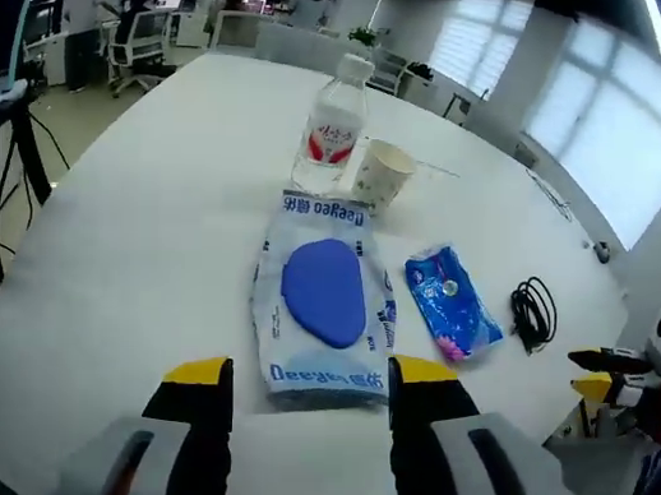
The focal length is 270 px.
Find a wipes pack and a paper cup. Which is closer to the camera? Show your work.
Wipes pack: at (324, 365), depth: about 17.9 cm
Paper cup: at (387, 165), depth: about 27.6 cm
Depths: 17.9 < 27.6
Closer to the camera: wipes pack
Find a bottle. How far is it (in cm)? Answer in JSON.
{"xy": [336, 123], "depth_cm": 24.0}
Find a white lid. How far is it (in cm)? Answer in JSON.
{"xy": [352, 66], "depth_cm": 20.7}
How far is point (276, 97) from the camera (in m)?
0.55
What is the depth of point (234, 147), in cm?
36.1
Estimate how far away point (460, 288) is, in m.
0.27
